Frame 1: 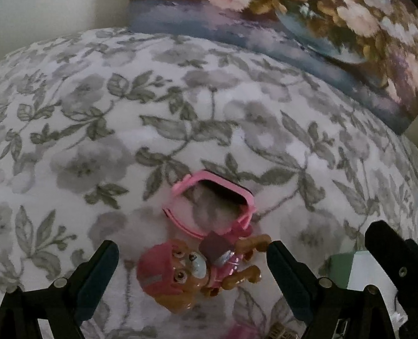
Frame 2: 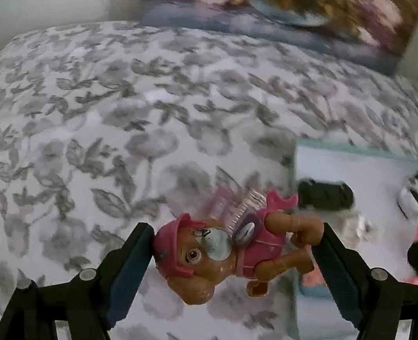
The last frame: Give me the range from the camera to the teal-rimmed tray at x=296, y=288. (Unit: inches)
8.0 inches
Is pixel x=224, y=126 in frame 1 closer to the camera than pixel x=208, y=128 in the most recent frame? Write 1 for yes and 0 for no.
1
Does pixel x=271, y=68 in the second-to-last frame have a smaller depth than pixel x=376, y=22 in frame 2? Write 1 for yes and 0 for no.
1
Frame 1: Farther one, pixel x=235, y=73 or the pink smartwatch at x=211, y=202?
pixel x=235, y=73
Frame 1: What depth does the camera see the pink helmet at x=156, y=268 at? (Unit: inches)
3.6 inches
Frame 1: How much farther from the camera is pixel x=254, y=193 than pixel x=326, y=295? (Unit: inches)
4.1 inches
